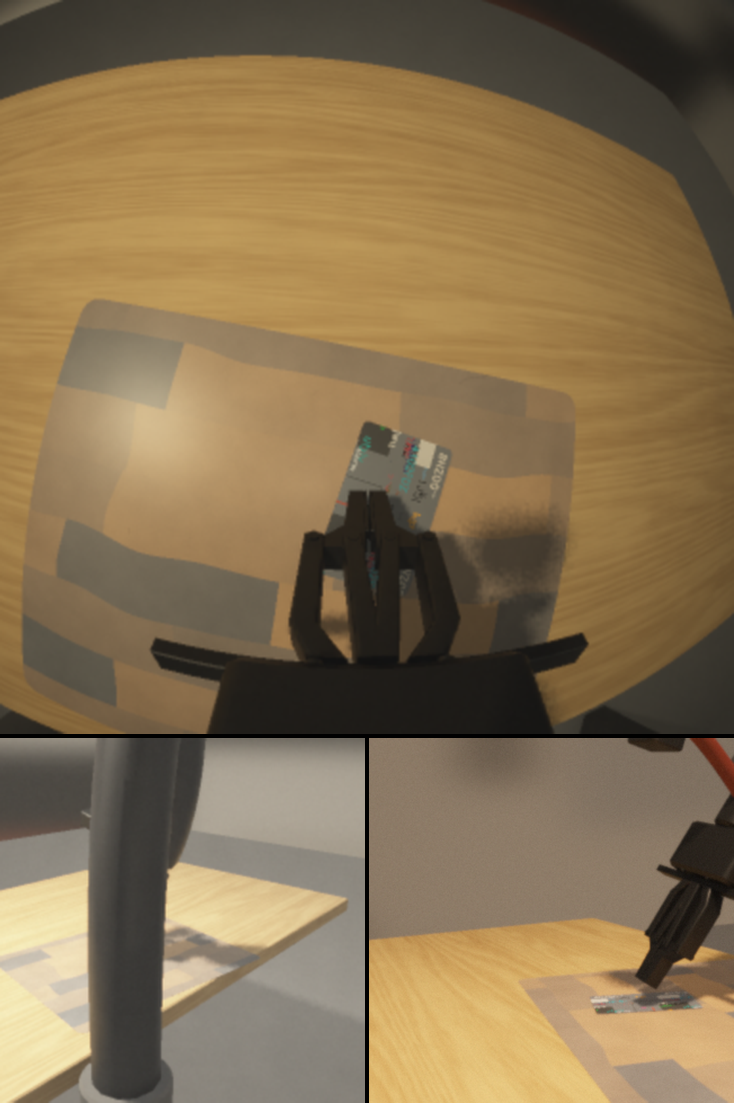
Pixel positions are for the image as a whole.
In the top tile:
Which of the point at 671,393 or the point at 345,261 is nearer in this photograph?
the point at 345,261

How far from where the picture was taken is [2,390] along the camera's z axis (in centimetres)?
16.0

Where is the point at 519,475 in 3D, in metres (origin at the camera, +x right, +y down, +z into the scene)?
(0.093, 0.065, 0.211)

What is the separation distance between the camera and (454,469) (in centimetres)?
20.4

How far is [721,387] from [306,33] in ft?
8.355

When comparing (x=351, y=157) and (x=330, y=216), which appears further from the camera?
(x=351, y=157)

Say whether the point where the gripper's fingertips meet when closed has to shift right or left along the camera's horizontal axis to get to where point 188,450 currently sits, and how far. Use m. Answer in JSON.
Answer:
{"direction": "left", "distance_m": 0.094}

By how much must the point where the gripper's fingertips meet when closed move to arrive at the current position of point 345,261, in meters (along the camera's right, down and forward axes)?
(-0.014, -0.130, 0.060)

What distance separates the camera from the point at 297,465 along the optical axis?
7.43 inches

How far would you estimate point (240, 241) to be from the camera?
22.0 cm

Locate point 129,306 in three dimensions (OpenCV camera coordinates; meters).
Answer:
(-0.143, -0.037, 0.194)

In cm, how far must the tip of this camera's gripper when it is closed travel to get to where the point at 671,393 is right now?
29.1

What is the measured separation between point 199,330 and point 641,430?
12.73 inches

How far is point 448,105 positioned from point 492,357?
0.266 metres

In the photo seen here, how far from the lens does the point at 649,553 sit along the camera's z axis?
0.701 feet

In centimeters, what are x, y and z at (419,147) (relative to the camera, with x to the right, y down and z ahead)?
(4.7, -18.3, 27.8)

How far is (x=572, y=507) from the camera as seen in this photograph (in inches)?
8.34

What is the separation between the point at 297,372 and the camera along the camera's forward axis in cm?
20.3

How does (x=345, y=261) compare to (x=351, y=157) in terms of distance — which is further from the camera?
(x=351, y=157)

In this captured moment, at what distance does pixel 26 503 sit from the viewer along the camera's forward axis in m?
0.146

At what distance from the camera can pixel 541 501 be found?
20.9 centimetres

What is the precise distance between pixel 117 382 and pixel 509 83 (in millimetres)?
2684

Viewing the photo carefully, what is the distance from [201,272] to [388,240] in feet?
0.402

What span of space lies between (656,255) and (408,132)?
0.292m
